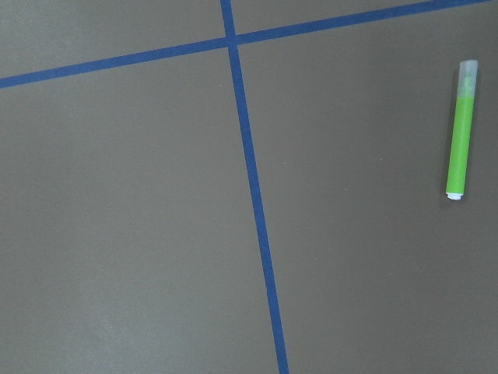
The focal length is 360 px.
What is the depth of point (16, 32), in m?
0.38
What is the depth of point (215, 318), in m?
0.39
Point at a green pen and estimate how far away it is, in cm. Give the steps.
Location: (462, 139)
Edge pixels: (454, 199), (469, 60)
Apparent span = sqrt((469 - 454)^2 + (199 - 60)^2) = 140 px
True span ≈ 13.5 cm
Distance = focal length * true span / apparent span = 360 * 13.5 / 140 = 34.7 cm
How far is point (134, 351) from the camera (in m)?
0.39
